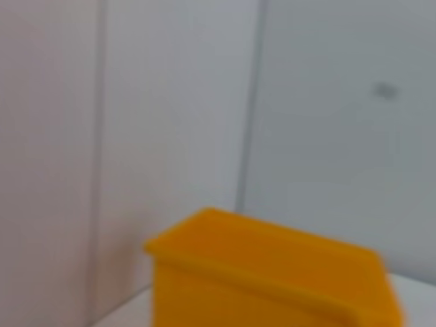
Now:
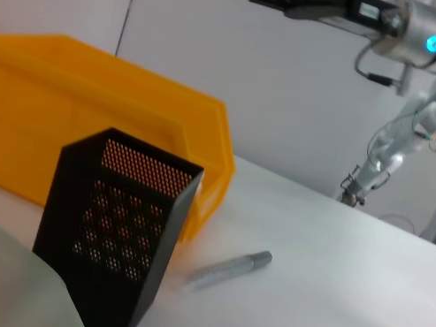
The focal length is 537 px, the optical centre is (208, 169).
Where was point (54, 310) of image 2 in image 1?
out of view
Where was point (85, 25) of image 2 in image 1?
[217, 173]
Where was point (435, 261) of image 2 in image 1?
out of view
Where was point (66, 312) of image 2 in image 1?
out of view
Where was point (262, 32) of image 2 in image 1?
[386, 142]
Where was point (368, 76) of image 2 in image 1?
out of view
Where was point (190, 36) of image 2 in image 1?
[313, 157]
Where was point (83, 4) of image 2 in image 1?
[214, 157]
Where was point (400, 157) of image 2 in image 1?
out of view
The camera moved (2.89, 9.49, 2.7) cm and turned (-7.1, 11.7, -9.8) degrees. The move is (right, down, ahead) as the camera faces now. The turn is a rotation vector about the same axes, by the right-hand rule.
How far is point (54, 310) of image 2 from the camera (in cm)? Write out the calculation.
In image 1: out of view, so can't triangulate
Depth by eye ≈ 27.6 cm
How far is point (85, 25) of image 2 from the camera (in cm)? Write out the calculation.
In image 1: (217, 173)
Lens distortion: small
Without the rotation = (217, 173) rotated by (7.1, -11.7, 9.8) degrees = (111, 98)
Disparity in y = 98 - 25 = 73 px
Pixels from centre = 98 - 169 = -71 px
Depth = (focal length × move down - pixels from centre × move ahead) / disparity = (537 × 9.49 - (-71) × 2.7) / 73 = (5096.13 - (-191.7)) / 73 = 5287.83 / 73 = 72.4 cm
